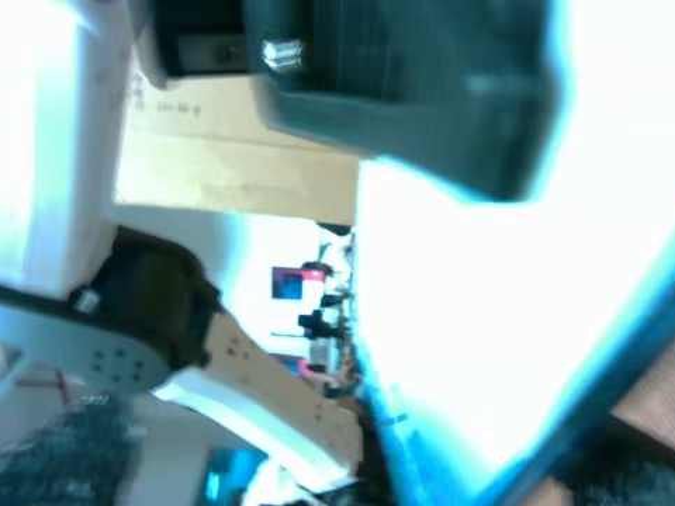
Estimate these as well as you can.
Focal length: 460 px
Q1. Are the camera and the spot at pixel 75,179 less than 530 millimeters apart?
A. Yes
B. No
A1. A. Yes

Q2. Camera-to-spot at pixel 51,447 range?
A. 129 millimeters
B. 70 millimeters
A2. B. 70 millimeters

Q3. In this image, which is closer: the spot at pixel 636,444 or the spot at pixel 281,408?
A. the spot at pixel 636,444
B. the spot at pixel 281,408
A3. A. the spot at pixel 636,444

